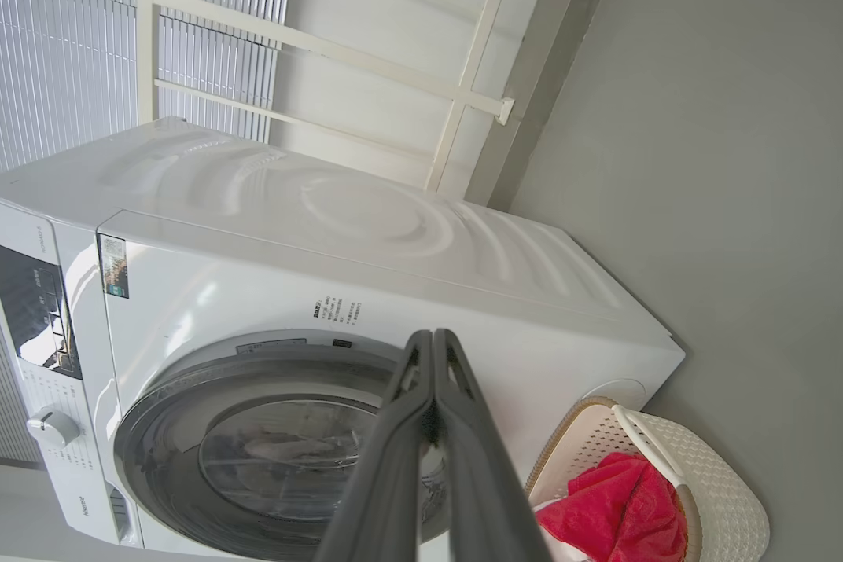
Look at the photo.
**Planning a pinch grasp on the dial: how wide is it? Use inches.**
around 2.0 in

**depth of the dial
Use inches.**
around 18.3 in

